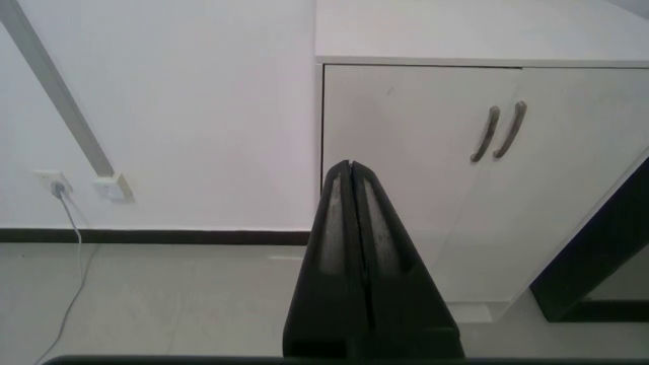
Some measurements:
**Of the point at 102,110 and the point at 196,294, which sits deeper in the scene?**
Between the point at 102,110 and the point at 196,294, the greater distance from the camera belongs to the point at 196,294.

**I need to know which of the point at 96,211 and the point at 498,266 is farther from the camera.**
Of the point at 96,211 and the point at 498,266, the more distant from the viewpoint is the point at 96,211.

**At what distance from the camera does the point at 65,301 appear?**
From the viewpoint of this photo, the point at 65,301 is 1.050 meters away.

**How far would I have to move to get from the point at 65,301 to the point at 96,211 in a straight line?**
The 3D distance between the point at 65,301 and the point at 96,211 comes to 0.295 meters.

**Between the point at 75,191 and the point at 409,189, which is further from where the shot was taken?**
Of the point at 409,189 and the point at 75,191, the one farther from the camera is the point at 75,191.

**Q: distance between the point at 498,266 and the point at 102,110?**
The direct distance between the point at 498,266 and the point at 102,110 works out to 1.038 meters.

